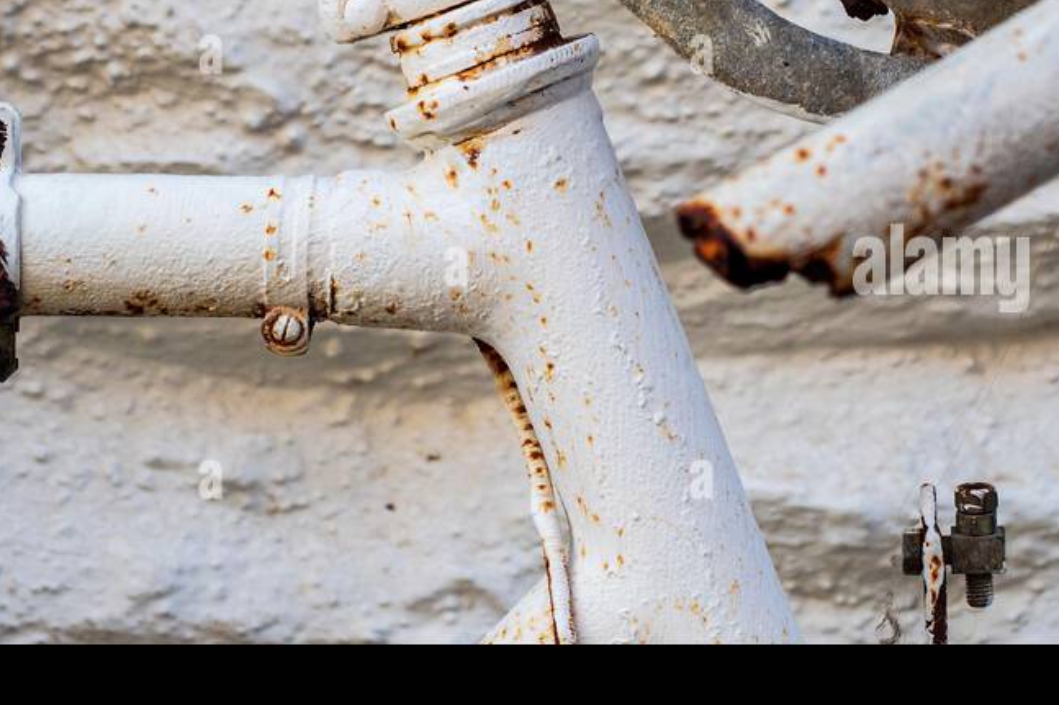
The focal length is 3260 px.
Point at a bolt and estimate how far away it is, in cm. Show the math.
Pixel: (976, 527)
Edge pixels: (974, 483), (982, 607)
Size in the image = √((982 − 974)² + (607 − 483)²) = 124 px
Physical size ≈ 2.6 cm
Distance = focal length × physical size / size in the image = 3260 × 2.6 / 124 = 68.4 cm
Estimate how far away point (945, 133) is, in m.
0.48
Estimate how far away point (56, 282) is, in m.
0.64
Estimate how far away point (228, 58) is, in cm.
94.6
